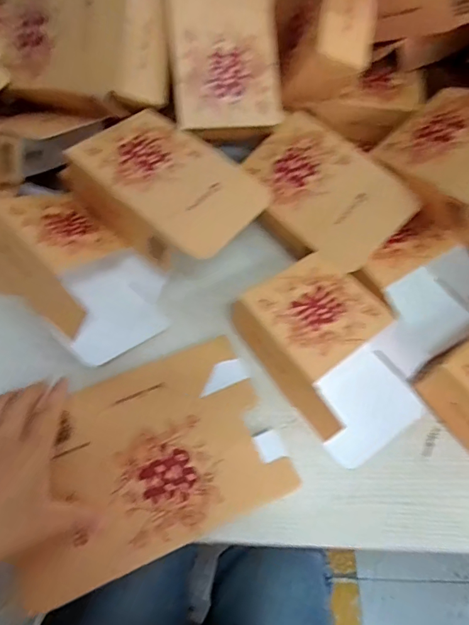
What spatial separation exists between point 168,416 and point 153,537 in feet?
0.299

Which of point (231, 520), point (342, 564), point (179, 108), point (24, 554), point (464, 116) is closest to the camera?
point (24, 554)

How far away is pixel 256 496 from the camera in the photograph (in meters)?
0.329

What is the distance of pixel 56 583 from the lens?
29.1 centimetres

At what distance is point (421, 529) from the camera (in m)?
0.342

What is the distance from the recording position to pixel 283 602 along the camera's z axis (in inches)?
18.68

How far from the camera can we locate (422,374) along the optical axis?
374 mm

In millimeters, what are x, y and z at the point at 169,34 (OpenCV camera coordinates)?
(-62, -263, 401)

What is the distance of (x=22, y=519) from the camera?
0.282 m

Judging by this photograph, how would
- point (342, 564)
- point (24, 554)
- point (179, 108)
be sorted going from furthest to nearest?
point (342, 564) > point (179, 108) > point (24, 554)

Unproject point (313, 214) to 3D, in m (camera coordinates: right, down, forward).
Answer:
(0.077, -0.096, 0.415)

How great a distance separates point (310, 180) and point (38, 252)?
0.865 feet

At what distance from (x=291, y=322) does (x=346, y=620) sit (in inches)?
32.39

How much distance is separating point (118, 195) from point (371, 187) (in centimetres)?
23.6

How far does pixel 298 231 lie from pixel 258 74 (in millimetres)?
163

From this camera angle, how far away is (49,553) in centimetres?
29.5

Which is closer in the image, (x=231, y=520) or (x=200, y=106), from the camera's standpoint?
(x=231, y=520)

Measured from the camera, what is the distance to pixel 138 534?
31.5 cm

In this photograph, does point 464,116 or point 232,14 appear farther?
point 232,14

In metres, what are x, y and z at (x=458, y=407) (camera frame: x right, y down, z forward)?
(0.184, 0.078, 0.349)

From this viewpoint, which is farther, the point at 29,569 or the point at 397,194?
the point at 397,194

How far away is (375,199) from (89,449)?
33.6cm

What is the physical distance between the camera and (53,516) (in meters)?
0.301
